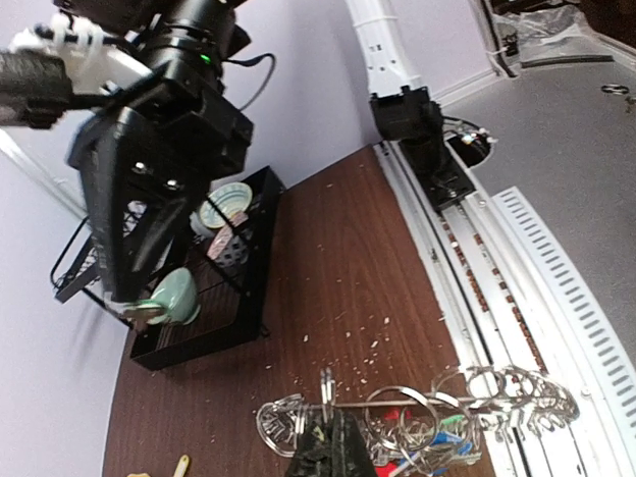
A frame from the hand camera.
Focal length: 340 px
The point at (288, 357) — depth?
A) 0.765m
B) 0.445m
B) 0.445m
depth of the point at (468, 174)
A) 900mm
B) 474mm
B) 474mm
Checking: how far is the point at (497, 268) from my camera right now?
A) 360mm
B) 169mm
A) 360mm
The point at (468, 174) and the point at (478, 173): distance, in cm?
1.6cm
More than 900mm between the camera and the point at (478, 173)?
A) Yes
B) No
B) No
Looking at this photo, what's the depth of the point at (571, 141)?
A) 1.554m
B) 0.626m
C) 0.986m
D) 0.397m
D) 0.397m
